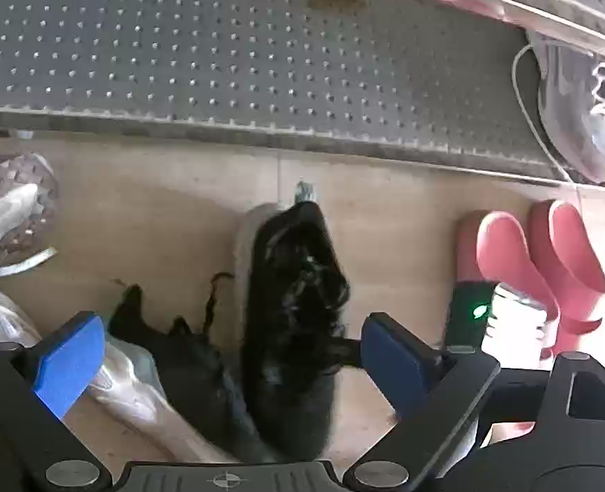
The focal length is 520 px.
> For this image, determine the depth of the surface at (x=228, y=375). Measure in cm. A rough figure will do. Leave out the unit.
44
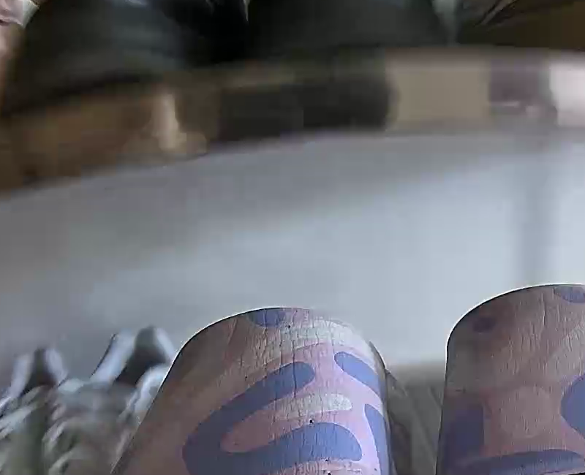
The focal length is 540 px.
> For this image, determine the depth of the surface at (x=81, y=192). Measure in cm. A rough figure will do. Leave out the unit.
46
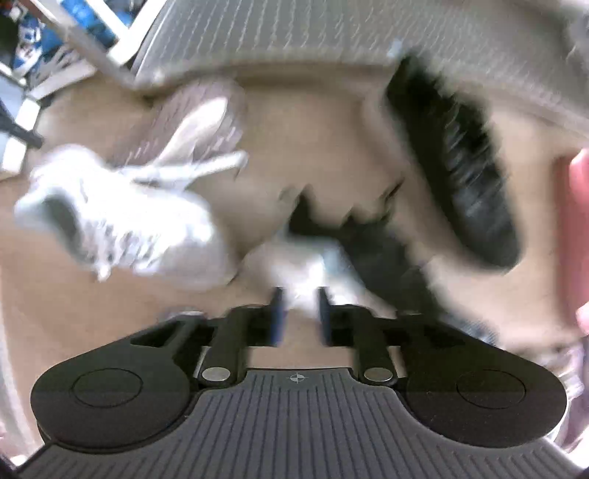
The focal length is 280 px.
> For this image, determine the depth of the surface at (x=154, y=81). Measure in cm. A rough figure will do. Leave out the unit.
30
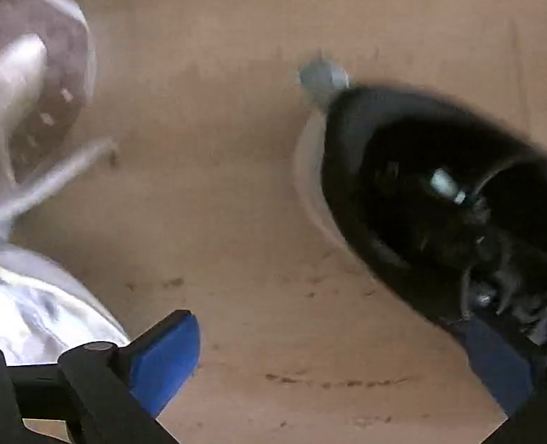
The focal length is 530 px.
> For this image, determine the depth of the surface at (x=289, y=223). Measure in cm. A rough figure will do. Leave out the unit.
27
